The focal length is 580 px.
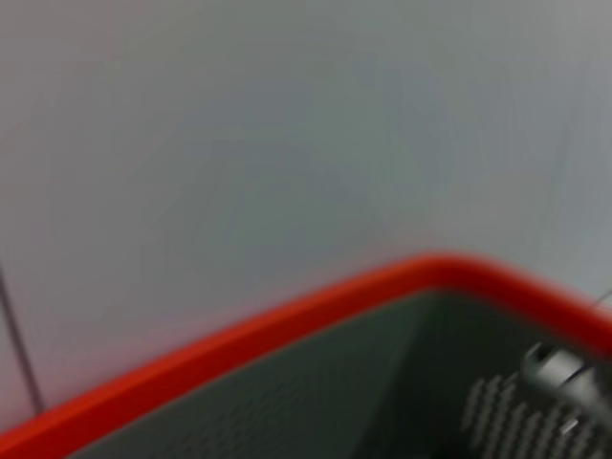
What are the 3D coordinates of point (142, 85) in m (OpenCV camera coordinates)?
(-0.060, -0.057, 0.226)

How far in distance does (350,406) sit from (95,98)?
0.270 metres

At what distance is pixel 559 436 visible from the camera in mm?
369

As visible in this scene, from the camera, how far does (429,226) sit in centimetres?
39.0

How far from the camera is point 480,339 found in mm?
388

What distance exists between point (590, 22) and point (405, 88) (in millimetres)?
186

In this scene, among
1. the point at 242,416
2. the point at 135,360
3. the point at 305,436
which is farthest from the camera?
the point at 305,436

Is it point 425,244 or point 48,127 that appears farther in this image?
point 425,244

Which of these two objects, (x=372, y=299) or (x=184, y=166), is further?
(x=372, y=299)

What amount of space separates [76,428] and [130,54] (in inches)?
6.51

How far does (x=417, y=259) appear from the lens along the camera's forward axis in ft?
1.243

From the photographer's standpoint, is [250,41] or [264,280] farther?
[264,280]

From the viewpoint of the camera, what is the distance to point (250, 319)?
0.320 metres

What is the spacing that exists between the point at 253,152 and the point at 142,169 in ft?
0.179

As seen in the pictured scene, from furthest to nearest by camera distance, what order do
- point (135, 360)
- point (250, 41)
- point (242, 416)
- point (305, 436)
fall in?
point (305, 436) > point (242, 416) > point (135, 360) > point (250, 41)

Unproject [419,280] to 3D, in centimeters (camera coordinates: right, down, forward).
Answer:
(7.8, 3.1, 38.0)

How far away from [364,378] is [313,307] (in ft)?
0.285

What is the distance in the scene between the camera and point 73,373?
26.7 centimetres

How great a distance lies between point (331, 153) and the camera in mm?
304

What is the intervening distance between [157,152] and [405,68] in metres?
0.146

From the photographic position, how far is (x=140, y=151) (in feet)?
0.776

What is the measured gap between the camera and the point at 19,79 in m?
0.200

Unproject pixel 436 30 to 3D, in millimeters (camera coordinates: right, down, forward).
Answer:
(73, -109, 315)
